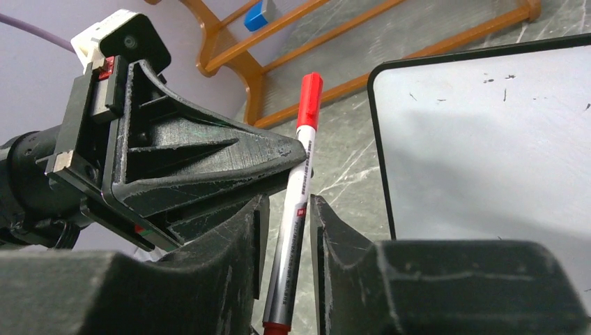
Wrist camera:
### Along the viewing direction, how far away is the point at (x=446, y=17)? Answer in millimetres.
Roughly 488 millimetres.

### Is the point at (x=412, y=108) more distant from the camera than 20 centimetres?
Yes

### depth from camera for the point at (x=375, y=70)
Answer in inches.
About 9.7 inches.

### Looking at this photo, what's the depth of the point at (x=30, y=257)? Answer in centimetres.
I'd estimate 3.6 centimetres.

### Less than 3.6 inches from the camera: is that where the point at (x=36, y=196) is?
No

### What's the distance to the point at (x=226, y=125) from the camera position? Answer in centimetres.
About 15.8 centimetres.

